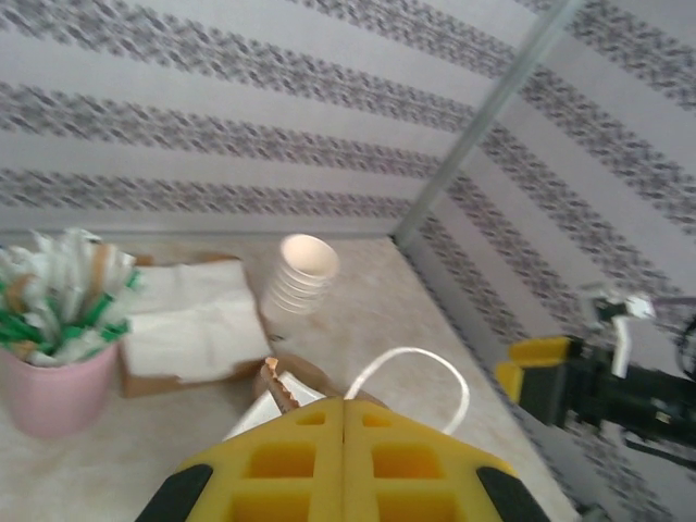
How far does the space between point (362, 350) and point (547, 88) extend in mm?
630

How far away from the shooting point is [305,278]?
60.3 centimetres

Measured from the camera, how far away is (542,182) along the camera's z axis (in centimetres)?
85.7

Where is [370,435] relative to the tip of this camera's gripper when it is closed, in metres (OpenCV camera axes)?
(0.004, -0.005, -0.020)

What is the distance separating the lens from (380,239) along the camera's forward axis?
43.37 inches

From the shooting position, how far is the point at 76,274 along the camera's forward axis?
43.1 centimetres

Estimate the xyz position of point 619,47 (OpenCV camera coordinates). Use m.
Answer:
(0.483, -0.377, 0.734)

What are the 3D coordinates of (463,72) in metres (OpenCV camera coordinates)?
(0.244, -0.382, 0.845)

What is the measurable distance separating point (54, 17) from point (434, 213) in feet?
2.760

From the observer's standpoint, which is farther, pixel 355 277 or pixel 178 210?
pixel 355 277

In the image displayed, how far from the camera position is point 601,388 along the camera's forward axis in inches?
14.30

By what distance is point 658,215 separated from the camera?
2.302ft

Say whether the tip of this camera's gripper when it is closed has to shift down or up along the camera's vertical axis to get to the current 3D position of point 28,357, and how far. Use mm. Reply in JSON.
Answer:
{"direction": "down", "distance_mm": 52}

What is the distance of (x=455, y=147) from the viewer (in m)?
1.008

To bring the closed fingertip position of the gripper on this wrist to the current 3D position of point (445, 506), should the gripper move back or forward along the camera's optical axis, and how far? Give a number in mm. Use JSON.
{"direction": "back", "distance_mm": 35}

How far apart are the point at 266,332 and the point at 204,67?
0.408 m

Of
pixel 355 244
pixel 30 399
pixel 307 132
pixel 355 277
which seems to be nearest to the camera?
pixel 30 399

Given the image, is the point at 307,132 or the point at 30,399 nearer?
the point at 30,399

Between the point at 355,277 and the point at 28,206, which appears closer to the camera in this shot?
the point at 28,206

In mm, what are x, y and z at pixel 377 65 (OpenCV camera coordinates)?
(65, -351, 751)

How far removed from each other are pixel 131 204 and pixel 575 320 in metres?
0.848

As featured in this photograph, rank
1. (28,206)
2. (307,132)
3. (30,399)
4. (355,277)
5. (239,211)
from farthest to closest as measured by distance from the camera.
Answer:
(355,277) → (239,211) → (307,132) → (28,206) → (30,399)

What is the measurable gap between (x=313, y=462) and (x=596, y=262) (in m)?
0.857

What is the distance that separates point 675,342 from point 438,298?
0.500m

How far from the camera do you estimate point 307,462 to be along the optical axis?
7.2 cm

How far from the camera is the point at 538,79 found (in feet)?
2.790

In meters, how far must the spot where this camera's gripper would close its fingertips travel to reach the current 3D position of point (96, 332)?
0.368
